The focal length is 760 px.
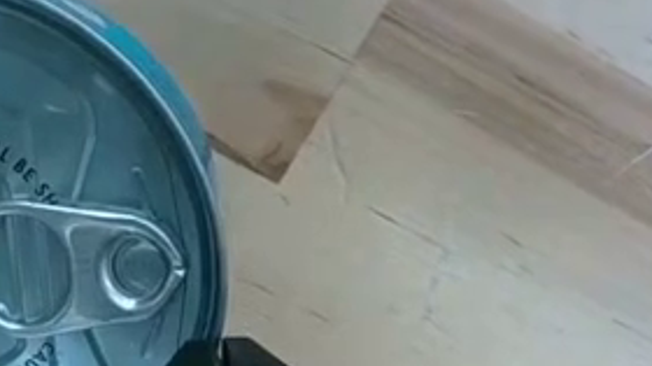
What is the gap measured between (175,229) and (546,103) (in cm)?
6.5

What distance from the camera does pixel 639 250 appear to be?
0.477 ft

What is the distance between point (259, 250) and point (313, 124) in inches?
0.96

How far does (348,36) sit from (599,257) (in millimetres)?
59

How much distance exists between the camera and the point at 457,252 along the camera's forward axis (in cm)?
14.2

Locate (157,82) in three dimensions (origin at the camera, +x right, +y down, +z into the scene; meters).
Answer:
(-0.026, -0.015, 0.115)

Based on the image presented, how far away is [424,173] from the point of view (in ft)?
0.452

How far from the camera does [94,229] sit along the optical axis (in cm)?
11.2

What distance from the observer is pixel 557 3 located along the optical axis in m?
0.133

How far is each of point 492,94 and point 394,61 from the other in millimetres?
17

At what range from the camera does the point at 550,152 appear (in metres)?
0.139

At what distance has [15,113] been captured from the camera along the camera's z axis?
108 millimetres

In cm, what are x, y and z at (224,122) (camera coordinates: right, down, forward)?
(-1.8, -1.0, 13.1)

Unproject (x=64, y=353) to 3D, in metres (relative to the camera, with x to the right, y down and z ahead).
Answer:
(-0.042, 0.027, 0.116)

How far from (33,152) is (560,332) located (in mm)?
99

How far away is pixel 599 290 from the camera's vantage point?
14.6cm

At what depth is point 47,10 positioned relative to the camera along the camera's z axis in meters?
0.106
